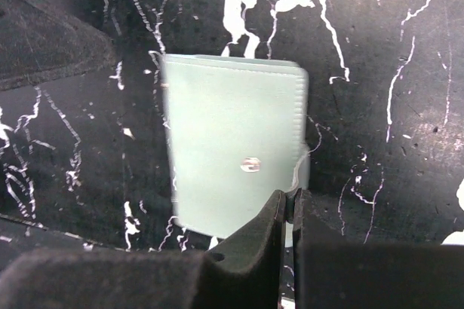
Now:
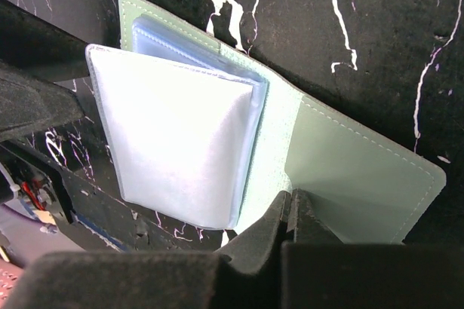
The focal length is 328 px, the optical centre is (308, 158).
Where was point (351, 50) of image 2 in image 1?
[345, 68]
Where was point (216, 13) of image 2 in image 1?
[233, 42]
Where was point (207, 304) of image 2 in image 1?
on the gripper
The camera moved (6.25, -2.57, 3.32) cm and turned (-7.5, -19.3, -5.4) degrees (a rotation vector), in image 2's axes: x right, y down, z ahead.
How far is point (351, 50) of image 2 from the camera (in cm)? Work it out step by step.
Match in image 1: (345, 68)
Lens distortion: small
With the camera's turn undone = (345, 68) rotated by (7.5, 19.3, 5.4) degrees = (484, 17)
Disparity in x = 484 - 351 = 133 px
Pixels from centre = 484 - 308 = 176 px
Depth = (focal length · move right - pixels from centre · move ahead) / disparity = (328 · 6.25 - 176 · 3.32) / 133 = (2050 - 584.32) / 133 = 1465.68 / 133 = 11.0 cm
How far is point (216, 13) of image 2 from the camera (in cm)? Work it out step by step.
Match in image 1: (233, 42)
Lens distortion: small
With the camera's turn undone = (233, 42) rotated by (7.5, 19.3, 5.4) degrees = (358, -9)
Disparity in x = 358 - 216 = 142 px
Pixels from centre = 358 - 308 = 50 px
Depth = (focal length · move right - pixels from centre · move ahead) / disparity = (328 · 6.25 - 50 · 3.32) / 142 = (2050 - 166) / 142 = 1884 / 142 = 13.3 cm
